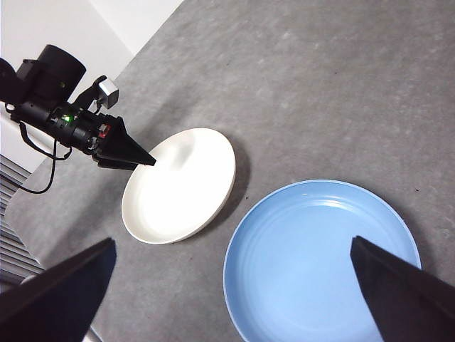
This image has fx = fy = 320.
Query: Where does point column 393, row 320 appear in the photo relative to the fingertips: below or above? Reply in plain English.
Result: In the photo, point column 393, row 320 is below the fingertips.
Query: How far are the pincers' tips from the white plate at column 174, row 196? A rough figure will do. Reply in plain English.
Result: Straight-line range from the fingertips to the white plate at column 174, row 196: 0.38 m.
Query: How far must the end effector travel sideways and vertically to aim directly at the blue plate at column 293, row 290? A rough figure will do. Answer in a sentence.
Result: Centering the claw on the blue plate at column 293, row 290 means moving it 0.06 m to the right and 0.17 m down.
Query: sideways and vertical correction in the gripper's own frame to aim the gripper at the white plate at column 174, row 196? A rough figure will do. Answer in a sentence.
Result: Aligning the claw with the white plate at column 174, row 196 in the gripper's frame takes 0.09 m to the left and 0.15 m down.
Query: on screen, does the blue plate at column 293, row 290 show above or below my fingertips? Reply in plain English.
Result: In the photo, the blue plate at column 293, row 290 is below the fingertips.
